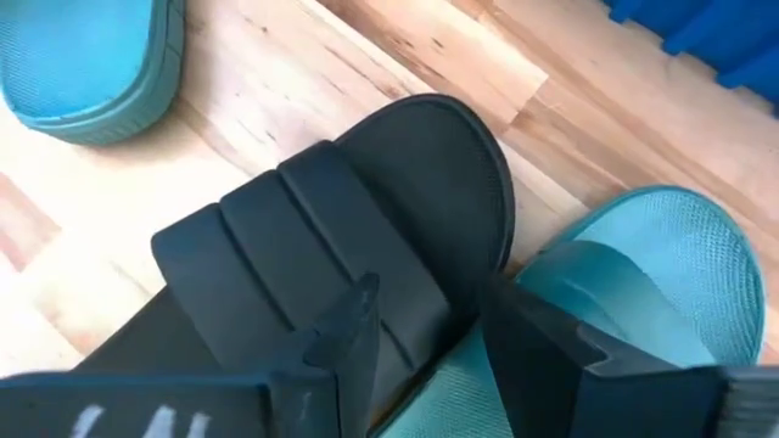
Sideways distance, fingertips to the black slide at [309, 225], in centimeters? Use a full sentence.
With respect to the gripper tips, the lateral displacement of the black slide at [309, 225] is 4.1 centimeters to the left.
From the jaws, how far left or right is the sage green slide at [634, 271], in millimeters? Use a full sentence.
I need to move sideways to line up with the sage green slide at [634, 271], and the move is 77 millimeters to the right.
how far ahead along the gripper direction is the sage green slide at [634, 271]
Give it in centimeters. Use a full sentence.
Along the tool axis, the sage green slide at [634, 271] sits beyond the tool tip by 3.3 centimeters.
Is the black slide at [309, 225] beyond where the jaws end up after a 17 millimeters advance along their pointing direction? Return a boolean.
True
